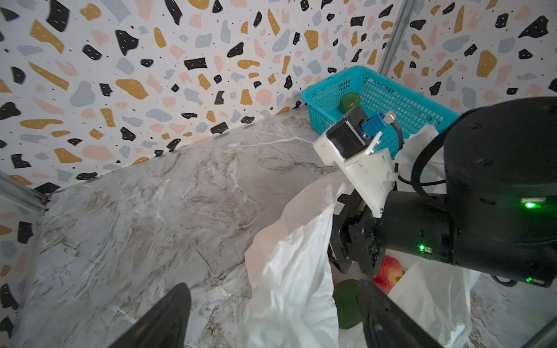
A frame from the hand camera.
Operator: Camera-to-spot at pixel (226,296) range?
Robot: approximately 38.5 cm
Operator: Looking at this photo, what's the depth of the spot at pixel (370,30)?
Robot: approximately 64.3 cm
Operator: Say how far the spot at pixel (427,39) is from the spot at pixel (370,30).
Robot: approximately 17.4 cm
